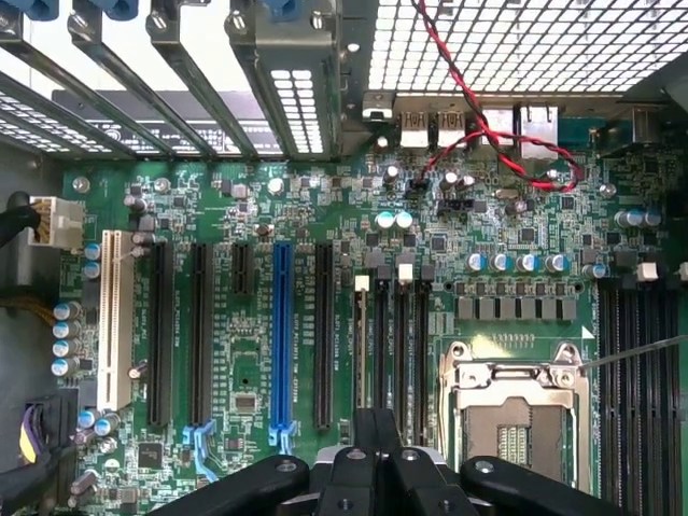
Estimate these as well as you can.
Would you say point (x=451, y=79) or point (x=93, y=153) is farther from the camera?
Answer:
point (x=93, y=153)
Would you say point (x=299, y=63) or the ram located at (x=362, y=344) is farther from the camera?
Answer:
the ram located at (x=362, y=344)
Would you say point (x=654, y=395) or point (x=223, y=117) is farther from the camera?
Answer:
point (x=654, y=395)
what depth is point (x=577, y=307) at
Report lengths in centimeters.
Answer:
21.6 centimetres
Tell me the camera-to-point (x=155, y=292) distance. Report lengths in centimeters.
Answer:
20.8 centimetres
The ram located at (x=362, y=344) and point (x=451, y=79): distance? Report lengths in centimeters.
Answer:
12.7 centimetres
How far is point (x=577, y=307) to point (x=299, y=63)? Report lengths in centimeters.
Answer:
18.2 centimetres
